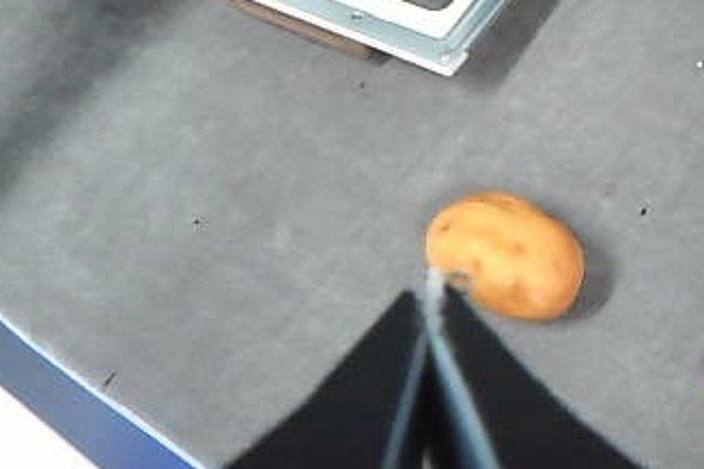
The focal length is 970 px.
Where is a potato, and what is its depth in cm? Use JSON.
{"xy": [498, 248], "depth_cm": 51.2}
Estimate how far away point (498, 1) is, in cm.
63.0
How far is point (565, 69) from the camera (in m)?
0.642
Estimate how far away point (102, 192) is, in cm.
65.6
